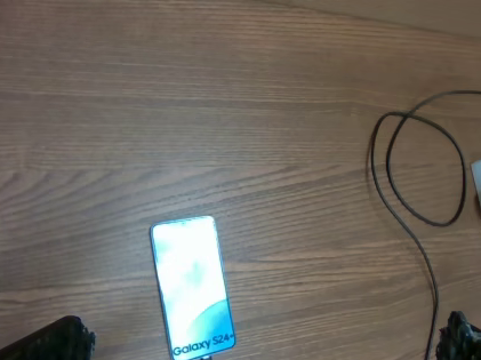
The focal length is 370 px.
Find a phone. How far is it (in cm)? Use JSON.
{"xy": [189, 262], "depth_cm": 43.1}
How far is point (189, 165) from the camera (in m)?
0.461
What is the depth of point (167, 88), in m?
0.468
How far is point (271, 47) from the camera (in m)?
0.541
